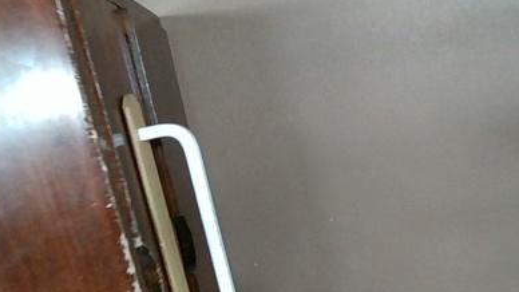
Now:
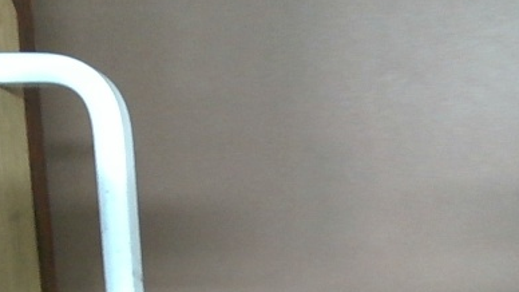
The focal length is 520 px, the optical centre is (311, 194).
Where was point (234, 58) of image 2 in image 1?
[353, 48]
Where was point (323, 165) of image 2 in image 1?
[416, 103]
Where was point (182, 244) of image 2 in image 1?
[340, 166]
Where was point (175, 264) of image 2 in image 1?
[338, 179]
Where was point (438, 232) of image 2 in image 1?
[492, 130]
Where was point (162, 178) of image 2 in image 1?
[322, 129]
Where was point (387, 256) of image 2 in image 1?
[464, 151]
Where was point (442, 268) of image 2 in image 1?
[498, 152]
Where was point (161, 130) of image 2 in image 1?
[317, 100]
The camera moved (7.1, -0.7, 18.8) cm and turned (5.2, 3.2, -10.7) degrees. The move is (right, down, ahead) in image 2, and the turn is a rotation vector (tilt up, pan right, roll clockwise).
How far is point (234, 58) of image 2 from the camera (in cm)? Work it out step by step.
Same point in image 1: (353, 48)
Lens distortion: small
Corrected for the turn = (353, 48) rotated by (-5.2, -3.2, 10.7) degrees = (345, 105)
Parallax in x = 345 − 234 = 111 px
Pixels from centre = 345 − 311 = 34 px
Depth = (focal length × move right − pixels from centre × move ahead) / parallax = (520 × 7.1 − 34 × 18.8) / 111 = (3692 − 639.2) / 111 = 3052.8 / 111 = 27.5 cm
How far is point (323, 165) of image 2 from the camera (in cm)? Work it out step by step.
Same point in image 1: (416, 103)
Lens distortion: small
Corrected for the turn = (416, 103) rotated by (-5.2, -3.2, 10.7) degrees = (396, 169)
Parallax in x = 396 − 323 = 73 px
Pixels from centre = 396 − 311 = 85 px
Depth = (focal length × move right − pixels from centre × move ahead) / parallax = (520 × 7.1 − 85 × 18.8) / 73 = (3692 − 1598) / 73 = 2094 / 73 = 28.7 cm
